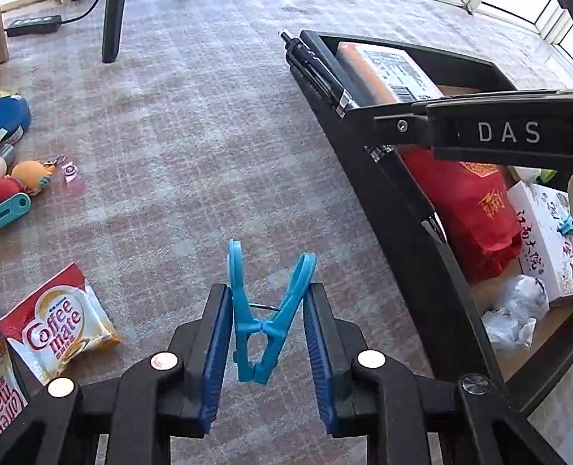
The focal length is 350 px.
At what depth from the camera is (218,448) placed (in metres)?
0.16

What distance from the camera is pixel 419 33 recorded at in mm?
467

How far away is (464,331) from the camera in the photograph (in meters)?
0.18

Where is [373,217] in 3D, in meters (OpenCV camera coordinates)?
(0.063, -0.010, 0.245)

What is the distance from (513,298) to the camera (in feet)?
0.69

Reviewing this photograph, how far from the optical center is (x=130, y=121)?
0.24 metres

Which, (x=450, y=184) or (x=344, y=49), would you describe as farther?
(x=344, y=49)

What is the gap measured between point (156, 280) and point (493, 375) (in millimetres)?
203

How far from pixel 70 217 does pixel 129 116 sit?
0.10 metres

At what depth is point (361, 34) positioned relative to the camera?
401mm

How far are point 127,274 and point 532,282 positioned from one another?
0.28 meters

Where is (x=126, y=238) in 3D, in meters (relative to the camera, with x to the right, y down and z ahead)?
(-0.097, 0.005, 0.195)

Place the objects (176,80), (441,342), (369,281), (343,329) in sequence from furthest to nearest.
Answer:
1. (176,80)
2. (369,281)
3. (441,342)
4. (343,329)

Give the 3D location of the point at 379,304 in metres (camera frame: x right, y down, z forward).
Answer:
(0.062, 0.048, 0.222)

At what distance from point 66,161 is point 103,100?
0.07 metres

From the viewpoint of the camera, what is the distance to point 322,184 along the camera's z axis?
256 mm

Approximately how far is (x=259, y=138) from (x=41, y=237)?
0.569ft

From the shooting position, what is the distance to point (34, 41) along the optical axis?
0.25 meters

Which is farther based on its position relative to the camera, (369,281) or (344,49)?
(344,49)

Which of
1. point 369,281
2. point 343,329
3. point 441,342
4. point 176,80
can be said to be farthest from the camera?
point 176,80

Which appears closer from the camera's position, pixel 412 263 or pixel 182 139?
pixel 412 263

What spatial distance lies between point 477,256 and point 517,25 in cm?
118.5

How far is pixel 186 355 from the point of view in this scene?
0.267 ft
